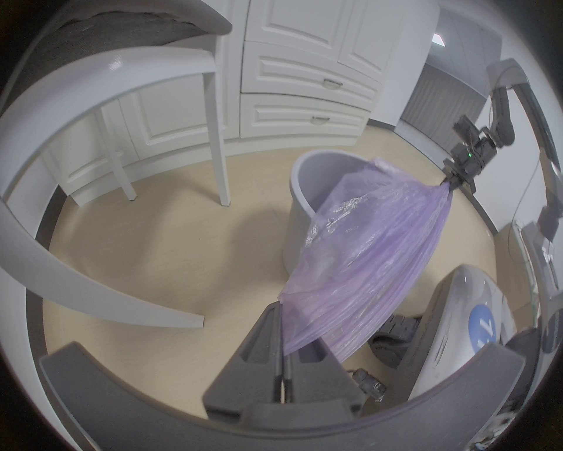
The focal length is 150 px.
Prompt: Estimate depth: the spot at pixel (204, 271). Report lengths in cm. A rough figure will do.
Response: 33 cm.

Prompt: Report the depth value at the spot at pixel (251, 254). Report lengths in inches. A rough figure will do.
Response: 15 in.

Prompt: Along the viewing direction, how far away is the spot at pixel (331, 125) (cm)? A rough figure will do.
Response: It's 70 cm away.

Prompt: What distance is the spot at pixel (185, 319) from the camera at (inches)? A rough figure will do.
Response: I'd estimate 7 in.

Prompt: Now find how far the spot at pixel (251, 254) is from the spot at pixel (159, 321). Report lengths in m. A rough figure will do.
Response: Straight line: 0.26 m.

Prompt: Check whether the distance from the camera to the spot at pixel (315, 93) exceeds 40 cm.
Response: Yes.

